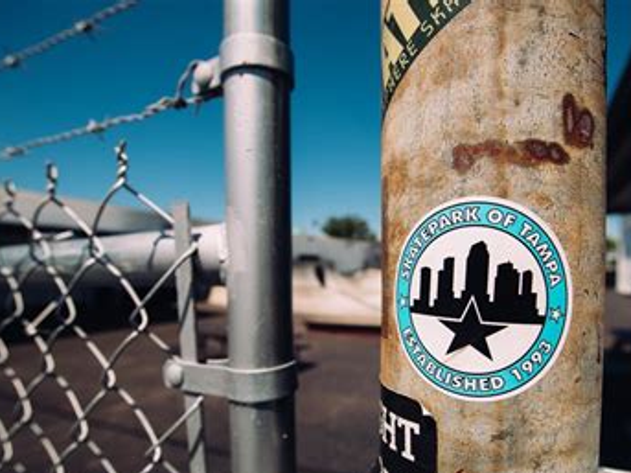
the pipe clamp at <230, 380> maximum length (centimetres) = 11.5
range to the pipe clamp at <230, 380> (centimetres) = 41.9
